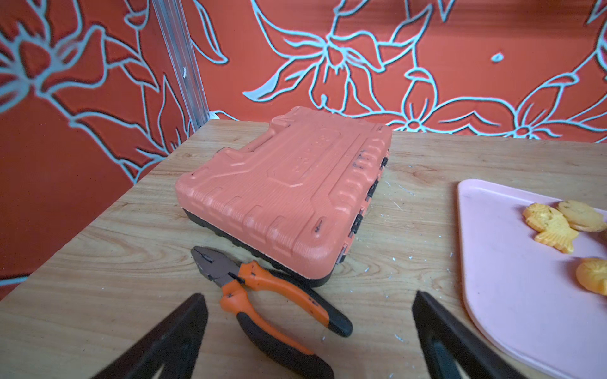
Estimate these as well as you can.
the orange case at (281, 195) from gripper fingertips = 12.8 cm
left or right from the fingertips to the pink tray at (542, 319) = right
gripper-frame up/down to the pink tray = 8.9 cm down
